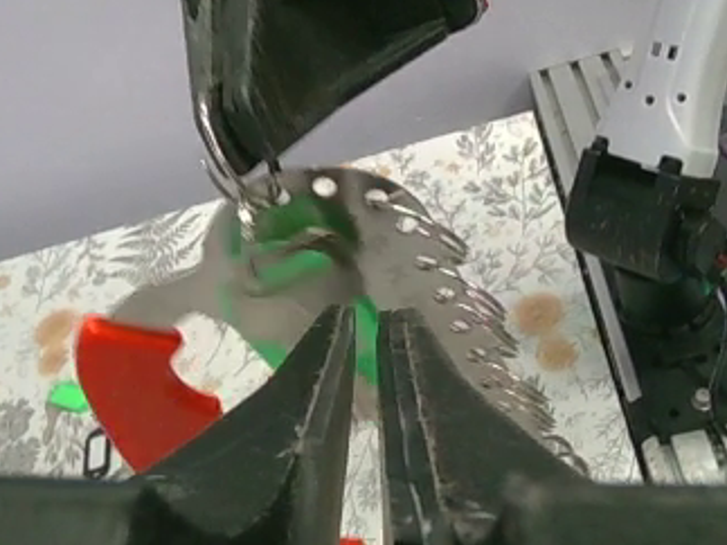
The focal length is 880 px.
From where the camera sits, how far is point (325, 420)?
10.0cm

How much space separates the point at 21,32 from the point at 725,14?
24.13 inches

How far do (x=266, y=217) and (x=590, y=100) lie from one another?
0.709 meters

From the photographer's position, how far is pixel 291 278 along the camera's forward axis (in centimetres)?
15.3

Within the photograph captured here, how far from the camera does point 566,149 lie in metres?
0.766

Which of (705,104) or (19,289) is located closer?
(705,104)

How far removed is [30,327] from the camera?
84.1cm

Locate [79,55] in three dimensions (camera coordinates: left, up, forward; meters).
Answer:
(0.267, 0.205, 0.816)

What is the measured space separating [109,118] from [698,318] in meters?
0.586

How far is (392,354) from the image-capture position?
4.66 inches

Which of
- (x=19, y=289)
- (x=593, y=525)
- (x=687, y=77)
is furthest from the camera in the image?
(x=19, y=289)

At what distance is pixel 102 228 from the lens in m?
0.969

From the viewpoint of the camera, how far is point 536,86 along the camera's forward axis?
837mm

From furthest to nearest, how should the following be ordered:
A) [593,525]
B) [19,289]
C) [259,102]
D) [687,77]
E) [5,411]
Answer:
[19,289], [5,411], [687,77], [259,102], [593,525]

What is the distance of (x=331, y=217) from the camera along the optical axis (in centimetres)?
14.9

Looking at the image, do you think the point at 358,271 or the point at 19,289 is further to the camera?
the point at 19,289

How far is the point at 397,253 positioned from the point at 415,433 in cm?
6.4

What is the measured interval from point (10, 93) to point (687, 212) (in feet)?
2.114

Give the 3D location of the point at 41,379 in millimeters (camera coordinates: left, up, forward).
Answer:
(286, -94, 790)

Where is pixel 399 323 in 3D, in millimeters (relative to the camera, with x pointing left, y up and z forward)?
(-5, -7, 133)

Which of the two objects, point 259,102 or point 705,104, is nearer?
point 259,102

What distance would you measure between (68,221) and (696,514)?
99.0 cm

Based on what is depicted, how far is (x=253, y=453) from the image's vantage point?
0.085 metres
